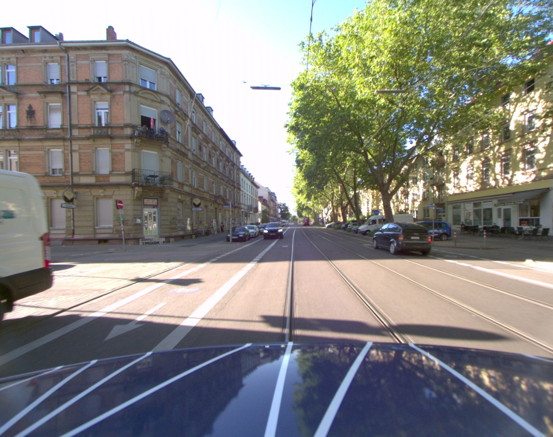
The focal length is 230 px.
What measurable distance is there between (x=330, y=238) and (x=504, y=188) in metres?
18.7

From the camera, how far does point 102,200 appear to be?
19191 millimetres

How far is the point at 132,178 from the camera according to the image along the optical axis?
1865 centimetres

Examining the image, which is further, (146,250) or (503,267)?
(146,250)

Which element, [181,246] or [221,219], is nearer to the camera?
[181,246]

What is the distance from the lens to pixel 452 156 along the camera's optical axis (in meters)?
30.3

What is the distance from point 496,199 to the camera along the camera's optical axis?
76.6 ft

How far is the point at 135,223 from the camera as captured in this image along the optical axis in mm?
18793

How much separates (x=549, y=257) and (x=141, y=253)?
21.4m

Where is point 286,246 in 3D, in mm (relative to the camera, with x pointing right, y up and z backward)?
(693, -1981, -16222)

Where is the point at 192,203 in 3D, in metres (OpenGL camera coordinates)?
(-8.67, 1.53, -24.93)

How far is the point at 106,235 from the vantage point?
1898 cm

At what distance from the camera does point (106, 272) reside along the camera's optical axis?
352 inches

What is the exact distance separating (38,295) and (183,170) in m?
20.5

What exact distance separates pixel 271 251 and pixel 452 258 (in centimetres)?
922

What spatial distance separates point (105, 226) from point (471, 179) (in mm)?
38508

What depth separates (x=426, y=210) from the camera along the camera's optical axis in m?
36.7

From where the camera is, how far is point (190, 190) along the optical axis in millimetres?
24523

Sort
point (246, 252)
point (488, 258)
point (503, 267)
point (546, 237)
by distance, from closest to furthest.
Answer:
point (503, 267) → point (488, 258) → point (246, 252) → point (546, 237)

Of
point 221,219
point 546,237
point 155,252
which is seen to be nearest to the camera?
point 155,252

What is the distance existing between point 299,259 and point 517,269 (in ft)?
25.5

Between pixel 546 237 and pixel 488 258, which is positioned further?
pixel 546 237

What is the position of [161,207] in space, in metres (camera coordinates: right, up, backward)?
(-9.46, 0.91, -20.06)
